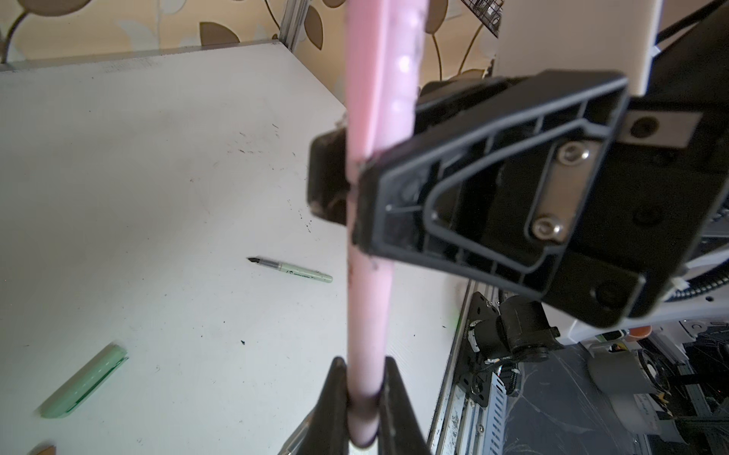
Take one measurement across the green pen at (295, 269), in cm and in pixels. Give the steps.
Actual span ≈ 12.5 cm
Opposite edges: (247, 258), (332, 279)
Apparent span = sqrt((332 - 247)^2 + (279 - 258)^2) = 88 px
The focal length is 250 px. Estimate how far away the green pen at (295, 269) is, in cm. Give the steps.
Distance from the camera = focal length * actual span / apparent span = 250 * 12.5 / 88 = 35.5 cm
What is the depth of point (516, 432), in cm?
43.3
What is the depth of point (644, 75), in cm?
8.1
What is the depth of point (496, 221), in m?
0.084
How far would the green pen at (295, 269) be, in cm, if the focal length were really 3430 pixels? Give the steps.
Distance from the camera = focal length * actual span / apparent span = 3430 * 12.5 / 88 = 487.2 cm
